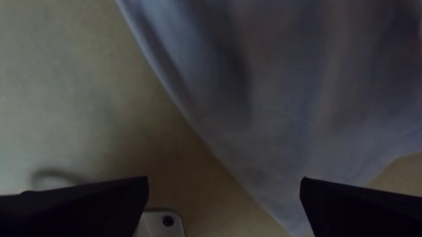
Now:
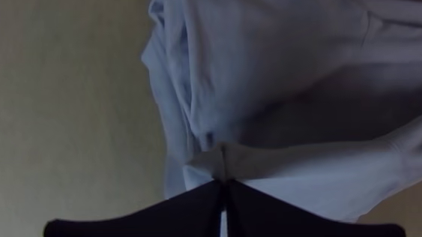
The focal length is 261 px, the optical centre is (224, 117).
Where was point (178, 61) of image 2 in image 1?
out of view
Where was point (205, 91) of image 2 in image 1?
out of view
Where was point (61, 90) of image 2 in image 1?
out of view
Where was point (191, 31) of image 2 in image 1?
out of view
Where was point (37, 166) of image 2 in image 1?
out of view
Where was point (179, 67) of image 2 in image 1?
out of view
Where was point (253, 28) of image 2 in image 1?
out of view
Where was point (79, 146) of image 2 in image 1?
out of view
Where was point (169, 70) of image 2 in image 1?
out of view
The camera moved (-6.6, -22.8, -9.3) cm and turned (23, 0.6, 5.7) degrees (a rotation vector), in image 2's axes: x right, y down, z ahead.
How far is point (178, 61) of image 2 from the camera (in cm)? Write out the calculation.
In image 1: out of view, so can't triangulate
Depth: about 20.0 cm
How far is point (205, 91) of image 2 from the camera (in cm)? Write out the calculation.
In image 1: out of view, so can't triangulate
Depth: about 19.8 cm
